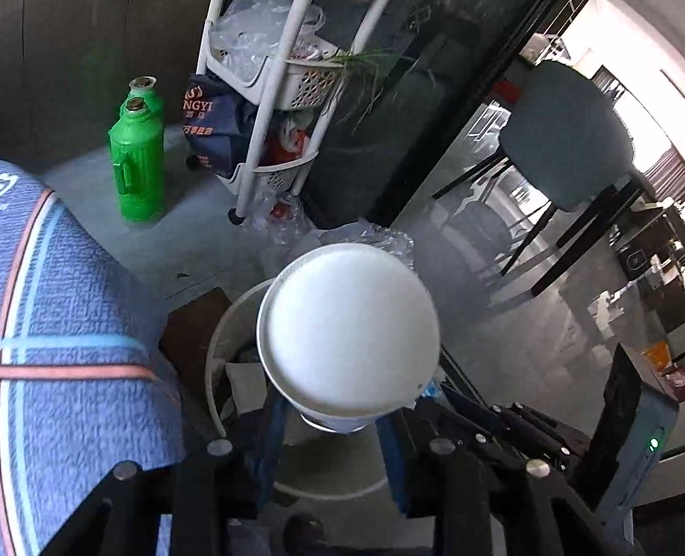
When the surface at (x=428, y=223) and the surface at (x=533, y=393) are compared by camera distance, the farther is the surface at (x=428, y=223).
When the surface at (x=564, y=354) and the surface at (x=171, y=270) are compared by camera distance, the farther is the surface at (x=564, y=354).
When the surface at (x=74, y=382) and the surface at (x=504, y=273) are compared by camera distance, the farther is the surface at (x=504, y=273).
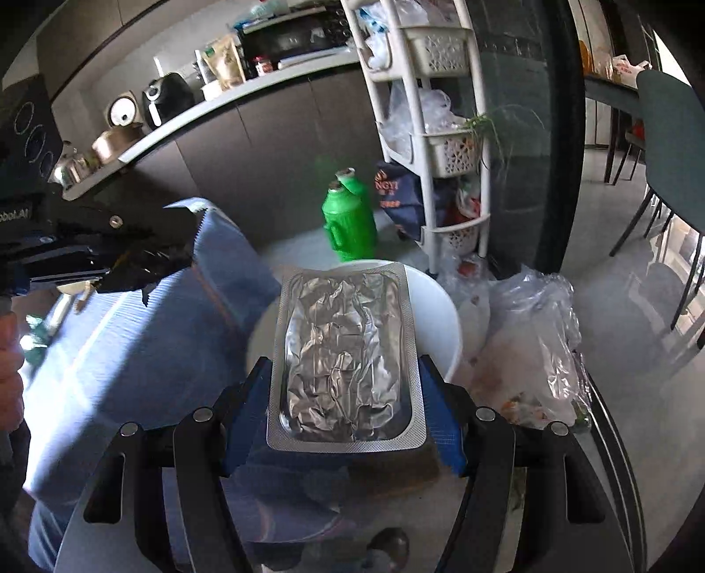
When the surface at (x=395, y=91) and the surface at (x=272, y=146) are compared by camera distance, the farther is the surface at (x=272, y=146).
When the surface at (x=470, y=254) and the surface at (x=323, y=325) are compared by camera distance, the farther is the surface at (x=470, y=254).
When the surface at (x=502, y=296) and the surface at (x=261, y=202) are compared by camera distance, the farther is the surface at (x=261, y=202).
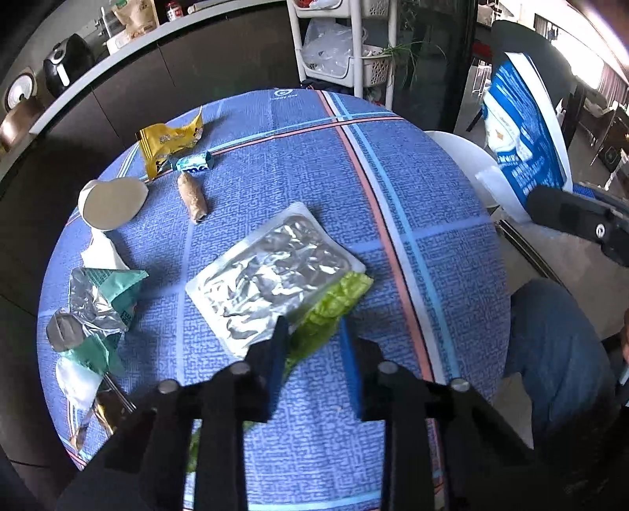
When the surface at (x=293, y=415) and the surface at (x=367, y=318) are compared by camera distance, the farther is the surface at (x=367, y=318).
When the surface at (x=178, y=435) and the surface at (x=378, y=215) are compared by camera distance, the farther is the surface at (x=378, y=215).
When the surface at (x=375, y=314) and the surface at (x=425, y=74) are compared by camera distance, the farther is the surface at (x=425, y=74).
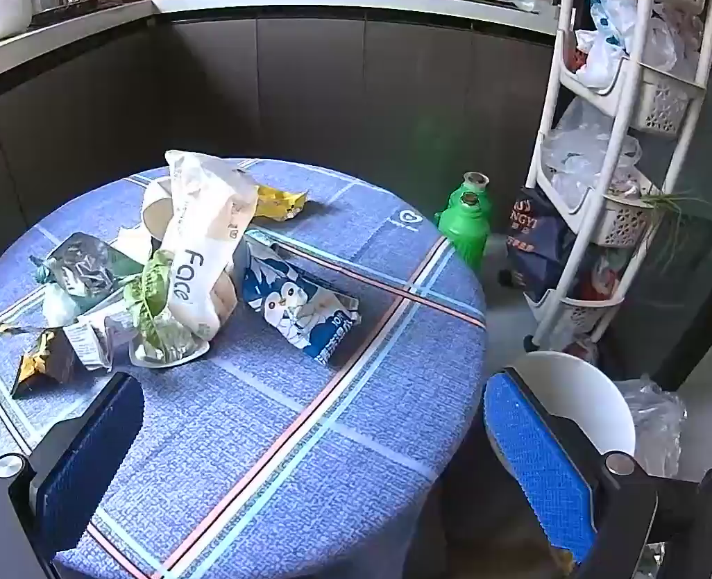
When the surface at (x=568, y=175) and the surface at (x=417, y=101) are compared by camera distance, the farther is the surface at (x=417, y=101).
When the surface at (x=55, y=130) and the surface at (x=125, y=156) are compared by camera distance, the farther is the surface at (x=125, y=156).
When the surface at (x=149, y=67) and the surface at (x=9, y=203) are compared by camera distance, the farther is the surface at (x=149, y=67).
